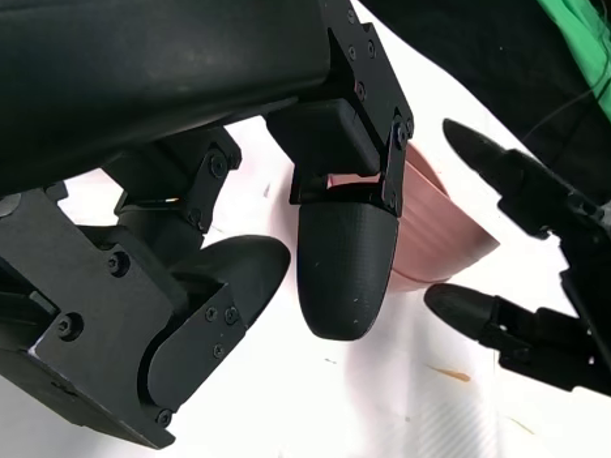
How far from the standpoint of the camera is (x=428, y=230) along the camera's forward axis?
24.7cm

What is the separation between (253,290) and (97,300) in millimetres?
44

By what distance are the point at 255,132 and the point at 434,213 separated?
0.147 meters

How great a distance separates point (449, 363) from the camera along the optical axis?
36.3cm

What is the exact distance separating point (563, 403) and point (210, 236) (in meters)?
0.349

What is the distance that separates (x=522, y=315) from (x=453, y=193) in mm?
243

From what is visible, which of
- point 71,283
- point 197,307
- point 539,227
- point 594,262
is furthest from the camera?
point 539,227

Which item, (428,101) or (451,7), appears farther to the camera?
(451,7)

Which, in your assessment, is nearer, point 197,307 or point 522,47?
point 197,307

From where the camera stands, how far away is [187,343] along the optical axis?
10.3cm

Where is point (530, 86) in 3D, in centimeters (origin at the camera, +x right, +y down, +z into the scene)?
(38.1, -24.1, 84.4)

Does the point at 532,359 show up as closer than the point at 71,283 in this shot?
No

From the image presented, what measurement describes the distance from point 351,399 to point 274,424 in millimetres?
55

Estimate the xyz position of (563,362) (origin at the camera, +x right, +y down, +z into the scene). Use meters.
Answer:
(0.124, 0.064, 0.241)

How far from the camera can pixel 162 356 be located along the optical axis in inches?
3.84

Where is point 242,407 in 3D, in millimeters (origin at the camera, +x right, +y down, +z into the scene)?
(-30, 84, 248)

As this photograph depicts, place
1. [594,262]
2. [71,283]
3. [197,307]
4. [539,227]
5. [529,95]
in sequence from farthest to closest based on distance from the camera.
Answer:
[529,95] > [539,227] > [594,262] > [197,307] > [71,283]

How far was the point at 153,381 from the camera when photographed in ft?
0.316

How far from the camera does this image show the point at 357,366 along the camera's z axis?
306 millimetres

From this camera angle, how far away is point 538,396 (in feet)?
1.373

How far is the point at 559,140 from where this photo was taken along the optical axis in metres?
0.911

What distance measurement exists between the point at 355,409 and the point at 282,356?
55 mm

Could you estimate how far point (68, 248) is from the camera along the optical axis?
0.268 feet
